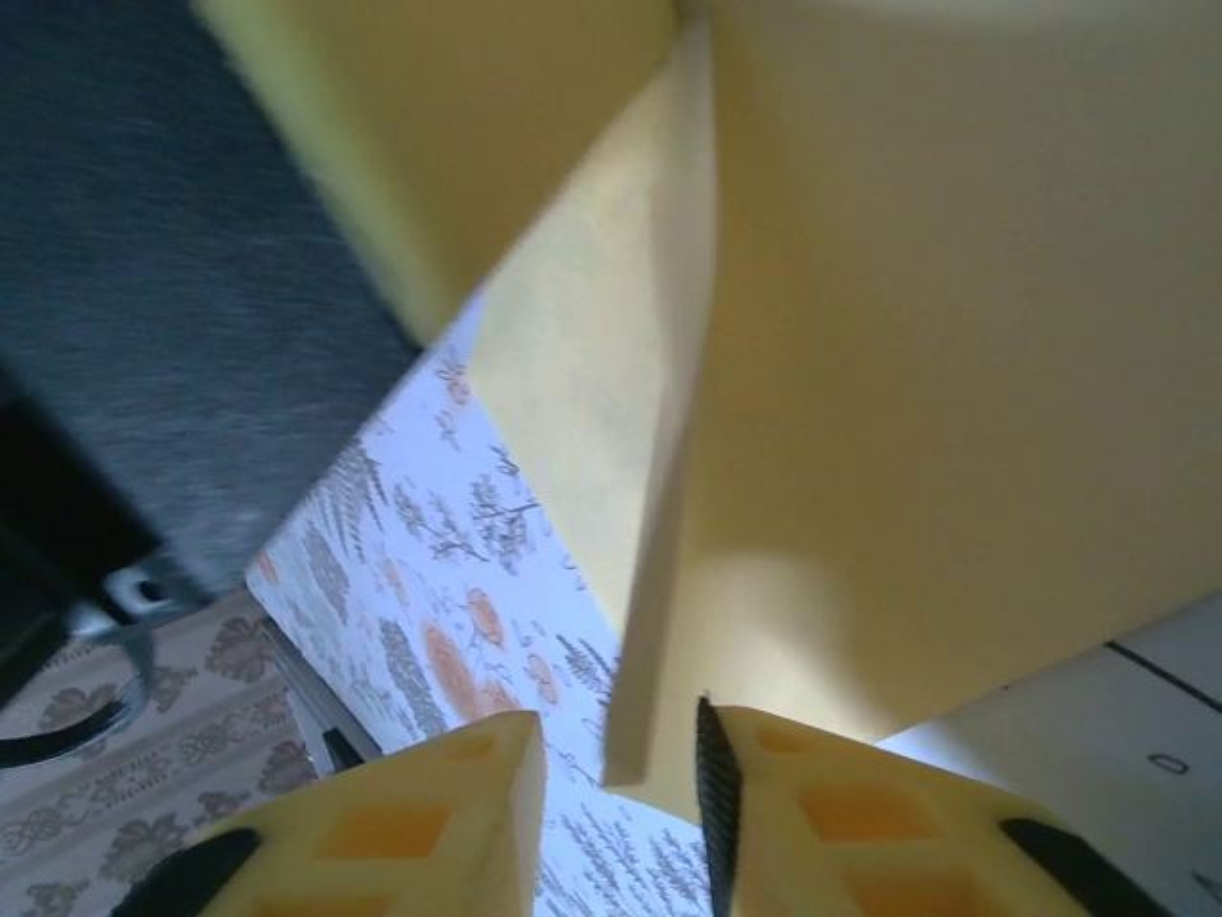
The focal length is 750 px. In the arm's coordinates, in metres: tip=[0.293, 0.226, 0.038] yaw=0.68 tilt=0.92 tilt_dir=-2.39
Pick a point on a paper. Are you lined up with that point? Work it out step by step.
Paper: pixel (898, 383)
Going straight down, the gripper lands at: (773, 646)
Offset right in the picture: about 0.012 m
Offset up in the picture: about 0.045 m
Picture right, in the arm's axes = (cos(yaw), sin(yaw)) = (cos(0.68), sin(0.68)) = (0.778, 0.629)
Picture up, in the arm's axes = (-sin(yaw), cos(yaw)) = (-0.629, 0.778)
Move = offset right * picture right + offset up * picture up = 0.012 * (0.778, 0.629) + 0.045 * (-0.629, 0.778) = (-0.019, 0.043) m
New position = tip + move = (0.293, 0.226) + (-0.019, 0.043) = (0.274, 0.269) m
Length of the move = sqrt((-0.019)^2 + 0.043^2) = 0.047 m
Lined up (within 0.02 m)? 0.047 >= 0.02, so no
